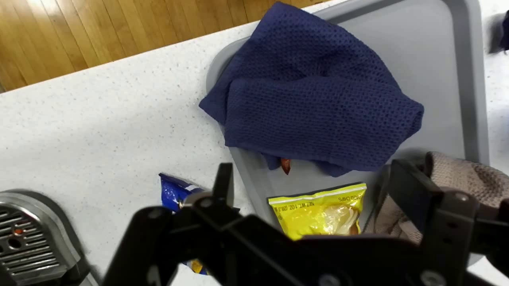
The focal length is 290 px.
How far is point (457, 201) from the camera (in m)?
0.106
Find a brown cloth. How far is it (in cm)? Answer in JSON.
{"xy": [456, 174], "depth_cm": 31.7}
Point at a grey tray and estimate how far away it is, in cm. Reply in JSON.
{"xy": [423, 34], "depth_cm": 32.4}
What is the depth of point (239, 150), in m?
0.373
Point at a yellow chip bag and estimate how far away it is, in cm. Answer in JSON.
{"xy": [322, 211], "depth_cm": 38.3}
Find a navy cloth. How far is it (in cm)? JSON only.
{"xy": [306, 100], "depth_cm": 30.5}
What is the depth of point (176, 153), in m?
0.397
